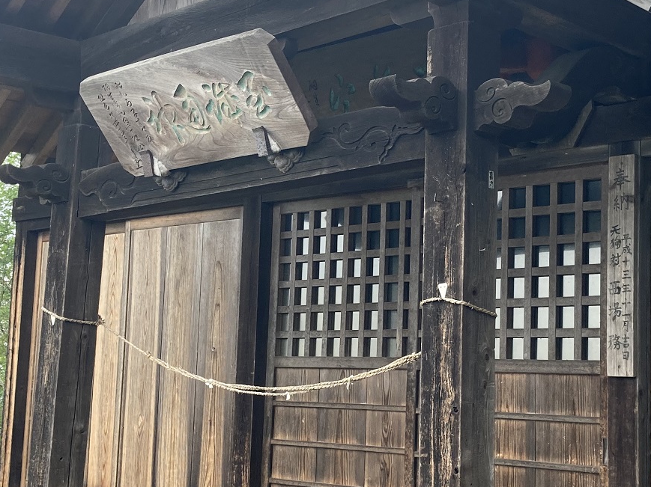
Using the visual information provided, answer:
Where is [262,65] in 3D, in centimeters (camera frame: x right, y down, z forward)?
(-28, -79, 445)

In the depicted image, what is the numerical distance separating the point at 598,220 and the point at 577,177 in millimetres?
228

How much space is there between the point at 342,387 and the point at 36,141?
11.3ft

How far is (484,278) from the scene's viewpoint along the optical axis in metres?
3.49

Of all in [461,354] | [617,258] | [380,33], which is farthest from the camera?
[380,33]

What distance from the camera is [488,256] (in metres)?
3.54

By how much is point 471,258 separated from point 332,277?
235 cm

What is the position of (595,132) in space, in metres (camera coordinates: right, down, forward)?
(1.25, -0.52, 4.57)

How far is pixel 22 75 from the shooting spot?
5.67 metres

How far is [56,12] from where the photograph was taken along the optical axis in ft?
18.7

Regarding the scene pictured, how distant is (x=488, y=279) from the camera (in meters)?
3.50

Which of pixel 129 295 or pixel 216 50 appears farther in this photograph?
pixel 129 295

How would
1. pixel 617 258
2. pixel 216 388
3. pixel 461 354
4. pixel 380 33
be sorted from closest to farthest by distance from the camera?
pixel 461 354 < pixel 617 258 < pixel 380 33 < pixel 216 388

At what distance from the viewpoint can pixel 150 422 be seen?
22.6 feet

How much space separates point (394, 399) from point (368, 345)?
35 centimetres

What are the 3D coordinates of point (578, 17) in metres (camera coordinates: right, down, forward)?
(0.99, -0.89, 3.89)

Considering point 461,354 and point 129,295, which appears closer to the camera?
point 461,354

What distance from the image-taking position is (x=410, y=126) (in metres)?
3.95

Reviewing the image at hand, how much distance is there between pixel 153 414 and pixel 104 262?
52.7 inches

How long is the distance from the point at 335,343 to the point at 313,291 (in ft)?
1.16

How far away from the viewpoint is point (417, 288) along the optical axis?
5.27 metres

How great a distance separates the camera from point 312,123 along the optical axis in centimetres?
443

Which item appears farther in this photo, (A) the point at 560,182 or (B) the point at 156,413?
(B) the point at 156,413
